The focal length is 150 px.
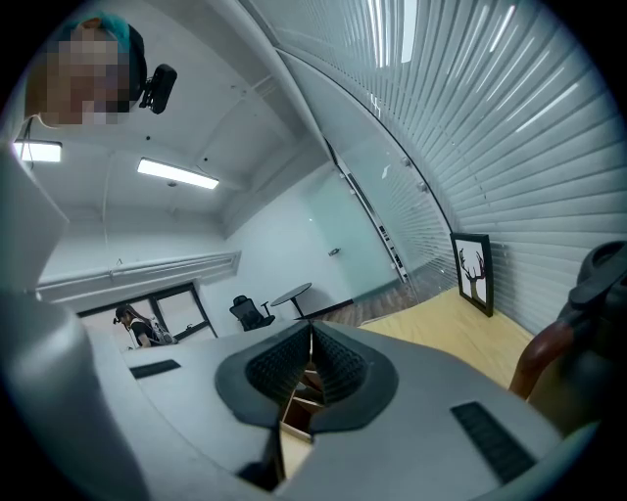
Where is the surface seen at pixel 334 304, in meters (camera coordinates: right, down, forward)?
(0.392, 1.066, 2.694)

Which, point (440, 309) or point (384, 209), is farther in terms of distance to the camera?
point (384, 209)

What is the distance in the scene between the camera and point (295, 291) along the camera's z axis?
2.49 metres

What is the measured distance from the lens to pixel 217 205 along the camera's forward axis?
132.50 inches

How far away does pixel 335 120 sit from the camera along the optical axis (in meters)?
0.81

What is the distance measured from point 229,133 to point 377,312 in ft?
12.06

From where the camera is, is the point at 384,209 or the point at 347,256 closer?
the point at 384,209

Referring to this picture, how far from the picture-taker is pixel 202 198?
2788 mm

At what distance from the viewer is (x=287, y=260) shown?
9.642 ft

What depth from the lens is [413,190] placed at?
0.48 m

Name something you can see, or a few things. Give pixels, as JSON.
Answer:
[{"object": "box", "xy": [296, 390]}]

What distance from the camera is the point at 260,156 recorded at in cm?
276.7

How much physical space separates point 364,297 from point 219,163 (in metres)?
3.72

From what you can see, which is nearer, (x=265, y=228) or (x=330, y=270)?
(x=330, y=270)

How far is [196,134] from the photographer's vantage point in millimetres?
1545

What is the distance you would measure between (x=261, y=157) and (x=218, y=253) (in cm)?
231.1

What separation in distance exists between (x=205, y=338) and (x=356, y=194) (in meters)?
4.02

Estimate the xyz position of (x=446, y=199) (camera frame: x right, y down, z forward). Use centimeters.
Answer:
(39.5, -14.9, 34.2)
